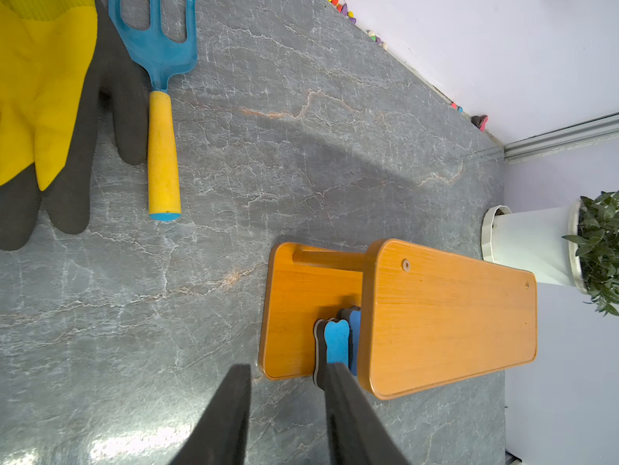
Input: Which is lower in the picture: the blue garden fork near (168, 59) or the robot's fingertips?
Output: In the picture, the robot's fingertips appear lower than the blue garden fork near (168, 59).
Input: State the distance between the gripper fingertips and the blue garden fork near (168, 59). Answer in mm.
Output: About 260mm straight-line.
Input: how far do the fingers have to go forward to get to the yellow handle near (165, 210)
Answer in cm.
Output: The yellow handle near (165, 210): 13.4cm.
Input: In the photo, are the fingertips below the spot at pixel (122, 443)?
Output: No.
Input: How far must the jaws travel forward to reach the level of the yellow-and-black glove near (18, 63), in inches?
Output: 5.3in in the pointing direction.
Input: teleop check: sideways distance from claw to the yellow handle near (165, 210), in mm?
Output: Roughly 95mm left.
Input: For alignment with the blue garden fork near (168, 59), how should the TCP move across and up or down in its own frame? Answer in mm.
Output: Shift 103mm left and 110mm up.
